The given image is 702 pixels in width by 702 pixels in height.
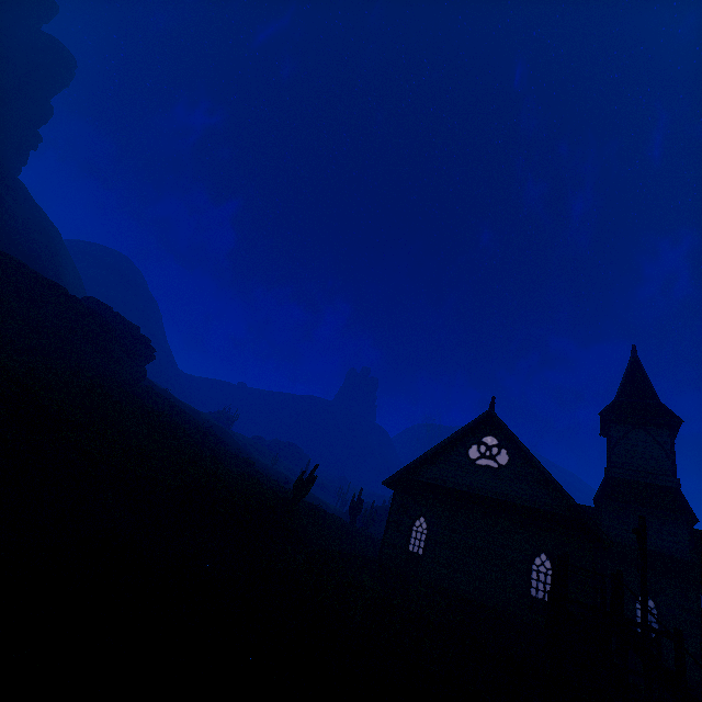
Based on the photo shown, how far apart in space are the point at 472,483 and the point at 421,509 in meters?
3.21

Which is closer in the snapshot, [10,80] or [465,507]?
[465,507]

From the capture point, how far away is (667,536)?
61.3 feet

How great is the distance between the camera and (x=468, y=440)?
20.6 metres

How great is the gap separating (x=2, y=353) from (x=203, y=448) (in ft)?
43.7

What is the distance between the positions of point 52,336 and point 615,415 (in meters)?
38.5

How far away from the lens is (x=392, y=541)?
19.8 metres

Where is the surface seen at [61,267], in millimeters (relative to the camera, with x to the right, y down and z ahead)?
(-44697, -12977, 54281)

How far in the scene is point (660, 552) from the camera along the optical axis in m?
18.5

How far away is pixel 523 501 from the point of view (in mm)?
17578

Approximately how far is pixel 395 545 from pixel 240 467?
16.1 metres

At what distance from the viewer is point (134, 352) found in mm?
37562

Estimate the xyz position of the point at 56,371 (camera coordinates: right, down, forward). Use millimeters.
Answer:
(-16821, 1159, 20047)

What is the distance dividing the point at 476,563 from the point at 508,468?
4.92m

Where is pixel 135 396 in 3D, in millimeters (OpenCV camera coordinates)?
(-16215, 3425, 26406)

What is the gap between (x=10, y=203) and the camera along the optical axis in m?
46.4

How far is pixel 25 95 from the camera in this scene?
53062 millimetres

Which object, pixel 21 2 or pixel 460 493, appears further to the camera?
pixel 21 2

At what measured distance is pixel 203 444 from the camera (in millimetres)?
27609

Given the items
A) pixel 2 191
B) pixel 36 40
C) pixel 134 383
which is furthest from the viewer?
pixel 36 40

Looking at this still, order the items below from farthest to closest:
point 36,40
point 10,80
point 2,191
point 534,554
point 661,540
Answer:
point 36,40, point 10,80, point 2,191, point 661,540, point 534,554

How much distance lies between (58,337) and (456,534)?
30045mm

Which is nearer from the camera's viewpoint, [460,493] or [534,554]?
[534,554]
